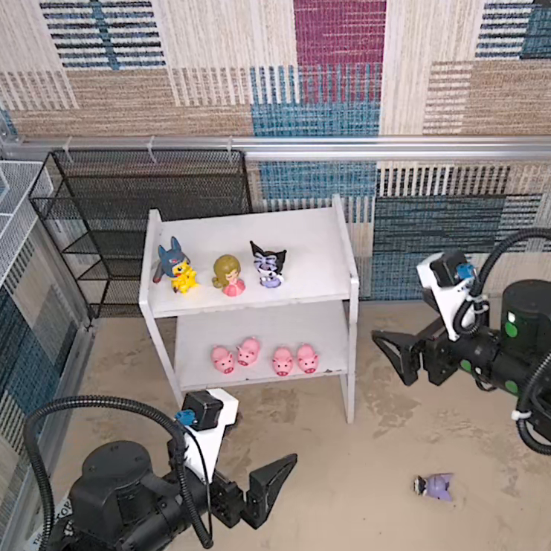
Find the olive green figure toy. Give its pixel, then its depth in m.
(226, 266), 0.753 m
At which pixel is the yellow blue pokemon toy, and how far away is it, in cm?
(174, 264), 74.9 cm
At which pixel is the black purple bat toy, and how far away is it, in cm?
(268, 263), 74.9 cm
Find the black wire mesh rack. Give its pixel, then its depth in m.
(98, 204), 1.064 m
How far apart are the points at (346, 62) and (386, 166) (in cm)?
20.3
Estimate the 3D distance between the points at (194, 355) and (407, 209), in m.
0.498
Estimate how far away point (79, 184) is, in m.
1.031
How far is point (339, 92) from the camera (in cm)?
91.4
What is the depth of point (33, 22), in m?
0.817
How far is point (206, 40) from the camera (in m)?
0.838
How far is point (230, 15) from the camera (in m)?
0.810
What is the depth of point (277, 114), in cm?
94.4
